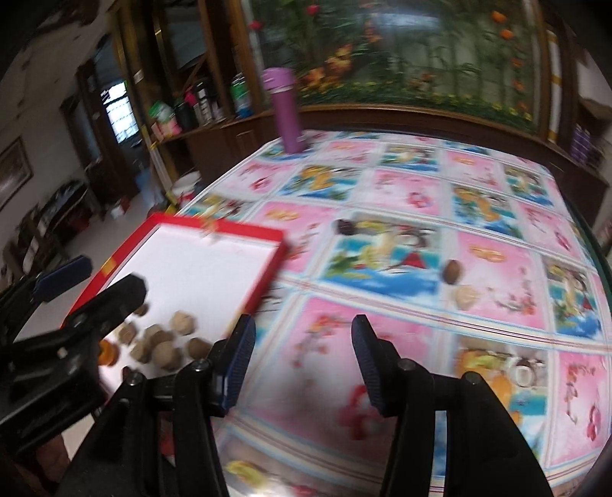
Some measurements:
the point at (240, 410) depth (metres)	0.157
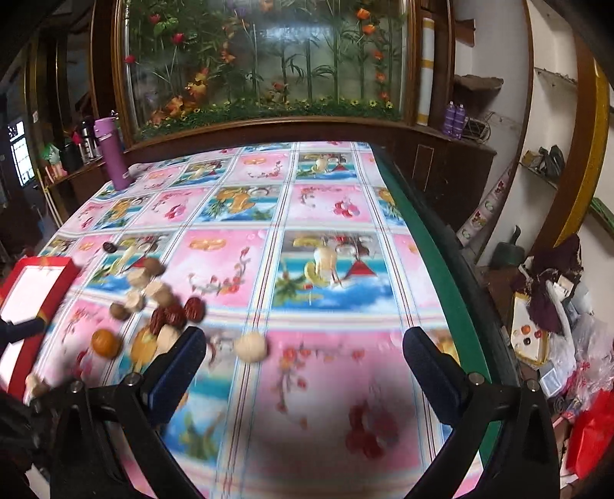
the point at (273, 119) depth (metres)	1.111
